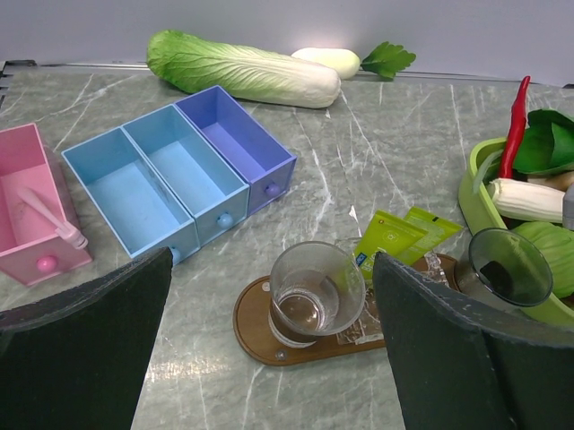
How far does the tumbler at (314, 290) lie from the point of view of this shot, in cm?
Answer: 36.8 centimeters
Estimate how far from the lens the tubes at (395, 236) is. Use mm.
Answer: 307 millimeters
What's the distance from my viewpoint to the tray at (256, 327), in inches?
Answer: 15.0 inches
